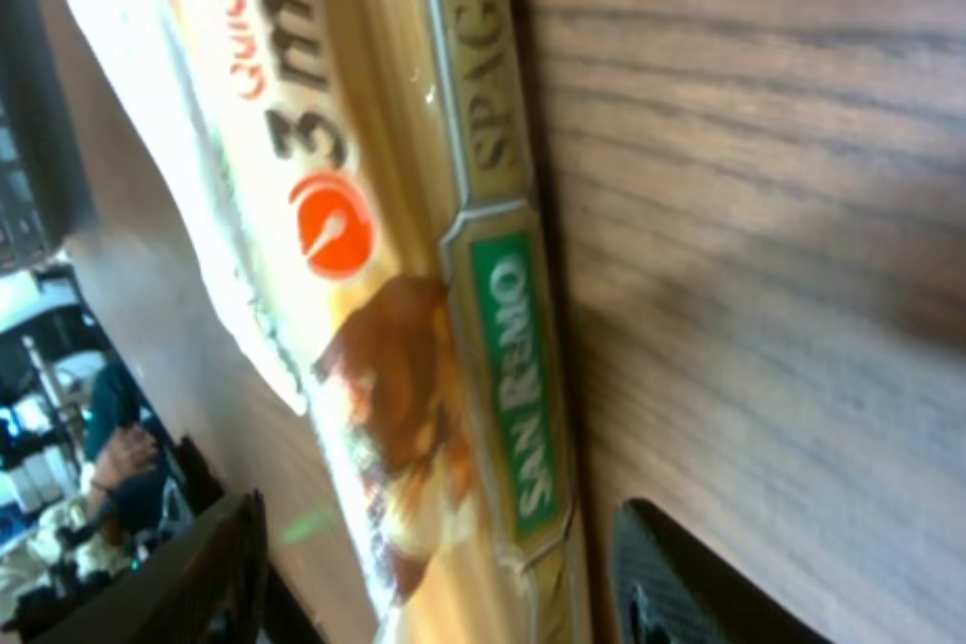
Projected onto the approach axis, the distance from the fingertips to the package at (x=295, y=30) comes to 1.7 in.
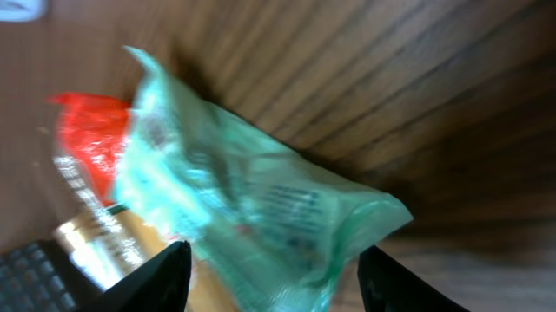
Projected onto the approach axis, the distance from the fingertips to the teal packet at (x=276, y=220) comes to 0.7 in.
